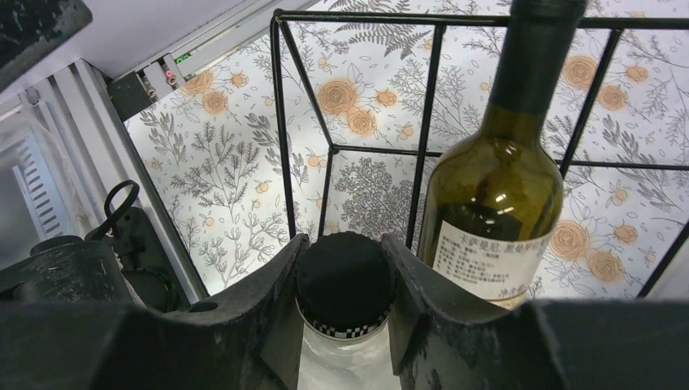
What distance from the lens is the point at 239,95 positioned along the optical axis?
40.5 centimetres

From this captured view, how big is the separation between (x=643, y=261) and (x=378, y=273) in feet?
1.192

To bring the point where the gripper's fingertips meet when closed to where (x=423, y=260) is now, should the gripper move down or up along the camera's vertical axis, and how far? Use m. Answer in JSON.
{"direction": "down", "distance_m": 0.022}

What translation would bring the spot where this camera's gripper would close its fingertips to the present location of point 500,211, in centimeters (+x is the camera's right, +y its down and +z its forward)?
(7.9, -1.2, 3.0)

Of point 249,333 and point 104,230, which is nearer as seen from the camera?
point 249,333

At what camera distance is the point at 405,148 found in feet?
1.233

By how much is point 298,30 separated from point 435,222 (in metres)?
0.320

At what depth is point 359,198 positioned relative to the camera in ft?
1.212

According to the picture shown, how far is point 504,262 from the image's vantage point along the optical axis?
0.616 feet

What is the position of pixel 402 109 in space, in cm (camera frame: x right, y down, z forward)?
(6.0, -9.8, 38.5)

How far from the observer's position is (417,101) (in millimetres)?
385

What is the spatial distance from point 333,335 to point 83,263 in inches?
9.45

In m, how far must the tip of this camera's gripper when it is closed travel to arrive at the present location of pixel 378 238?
0.213

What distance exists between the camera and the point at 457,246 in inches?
7.61

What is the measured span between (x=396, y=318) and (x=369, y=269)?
0.020m

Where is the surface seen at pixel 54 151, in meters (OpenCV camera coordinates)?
(-0.346, -0.056, 0.410)

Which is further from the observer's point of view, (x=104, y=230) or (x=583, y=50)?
(x=583, y=50)

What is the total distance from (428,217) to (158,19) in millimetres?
446

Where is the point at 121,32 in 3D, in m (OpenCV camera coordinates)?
(-0.283, -0.208, 0.434)

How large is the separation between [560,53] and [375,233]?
24.2 centimetres

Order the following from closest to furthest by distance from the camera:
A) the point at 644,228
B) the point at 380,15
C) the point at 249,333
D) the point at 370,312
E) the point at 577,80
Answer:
the point at 249,333
the point at 370,312
the point at 380,15
the point at 644,228
the point at 577,80

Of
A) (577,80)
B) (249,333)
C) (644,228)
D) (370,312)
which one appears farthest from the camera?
(577,80)

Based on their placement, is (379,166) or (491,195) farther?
(379,166)

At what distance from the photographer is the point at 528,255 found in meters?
0.185

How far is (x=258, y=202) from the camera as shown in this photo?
0.378 m

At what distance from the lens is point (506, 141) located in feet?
0.582

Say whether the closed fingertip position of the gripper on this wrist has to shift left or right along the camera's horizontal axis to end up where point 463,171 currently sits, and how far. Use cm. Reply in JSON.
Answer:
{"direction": "right", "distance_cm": 6.3}
